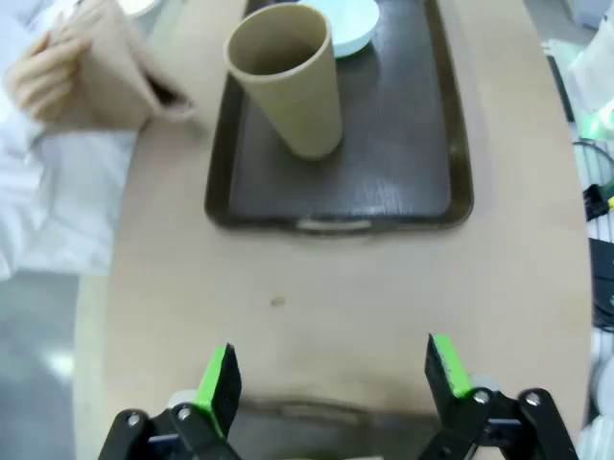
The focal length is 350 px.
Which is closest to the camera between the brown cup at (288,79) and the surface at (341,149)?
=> the brown cup at (288,79)
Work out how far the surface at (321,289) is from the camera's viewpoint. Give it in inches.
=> 14.1in
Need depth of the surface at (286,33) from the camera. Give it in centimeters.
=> 28.1cm
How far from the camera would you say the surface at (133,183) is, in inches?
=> 17.3in
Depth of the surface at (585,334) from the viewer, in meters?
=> 0.285m
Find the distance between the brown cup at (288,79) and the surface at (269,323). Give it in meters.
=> 0.241m
